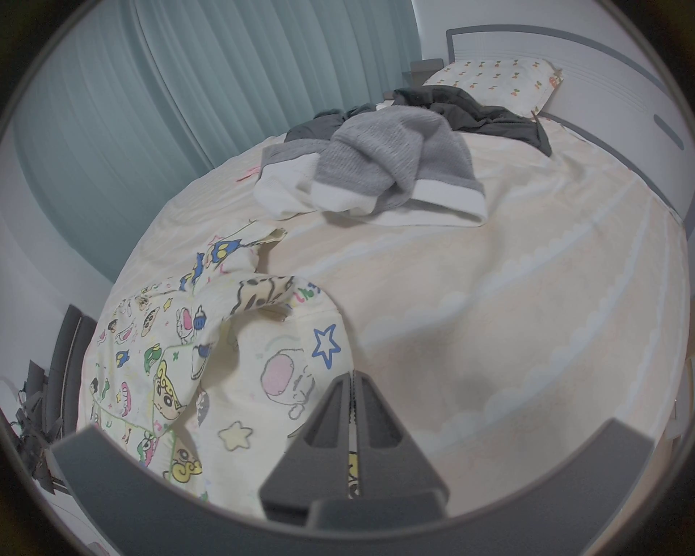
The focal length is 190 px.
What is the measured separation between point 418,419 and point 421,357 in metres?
0.038

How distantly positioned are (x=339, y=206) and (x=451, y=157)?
13.3cm

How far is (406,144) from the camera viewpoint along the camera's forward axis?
0.141 meters

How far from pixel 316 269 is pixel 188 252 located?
293mm

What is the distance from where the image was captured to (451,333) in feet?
0.370

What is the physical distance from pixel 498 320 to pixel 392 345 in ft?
0.255

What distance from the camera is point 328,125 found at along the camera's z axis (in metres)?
0.324

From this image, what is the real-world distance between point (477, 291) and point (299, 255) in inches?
6.47

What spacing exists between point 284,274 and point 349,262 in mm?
65

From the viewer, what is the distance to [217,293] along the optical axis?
0.103 m

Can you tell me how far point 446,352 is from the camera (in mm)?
107

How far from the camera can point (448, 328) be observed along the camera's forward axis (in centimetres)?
11.5

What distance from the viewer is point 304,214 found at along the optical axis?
0.756ft

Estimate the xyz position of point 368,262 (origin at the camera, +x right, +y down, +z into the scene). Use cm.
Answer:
(1.8, -1.3, 16.1)

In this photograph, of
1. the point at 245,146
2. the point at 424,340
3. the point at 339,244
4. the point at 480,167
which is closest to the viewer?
the point at 424,340

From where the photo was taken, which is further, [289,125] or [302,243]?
[289,125]

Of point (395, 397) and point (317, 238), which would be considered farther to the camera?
point (317, 238)

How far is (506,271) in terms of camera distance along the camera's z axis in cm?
12.4

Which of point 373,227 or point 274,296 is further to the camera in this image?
point 373,227

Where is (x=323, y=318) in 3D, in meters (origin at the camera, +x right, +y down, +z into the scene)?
(-0.014, 0.025, 0.115)

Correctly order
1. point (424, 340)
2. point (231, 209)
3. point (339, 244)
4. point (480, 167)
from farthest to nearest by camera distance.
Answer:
point (231, 209)
point (480, 167)
point (339, 244)
point (424, 340)

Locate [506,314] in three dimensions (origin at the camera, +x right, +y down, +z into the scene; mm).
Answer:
(114, 26, 108)

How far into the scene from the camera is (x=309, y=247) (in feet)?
0.629
